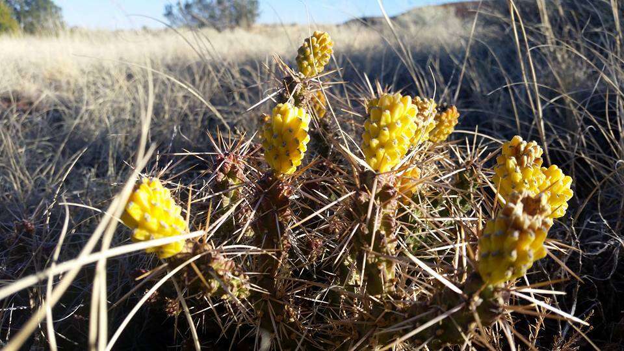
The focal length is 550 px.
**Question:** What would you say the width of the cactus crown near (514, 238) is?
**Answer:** approximately 0.9 inches

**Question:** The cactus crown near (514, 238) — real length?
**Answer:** approximately 1.4 inches

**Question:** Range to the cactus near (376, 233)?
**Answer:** approximately 8.9 inches

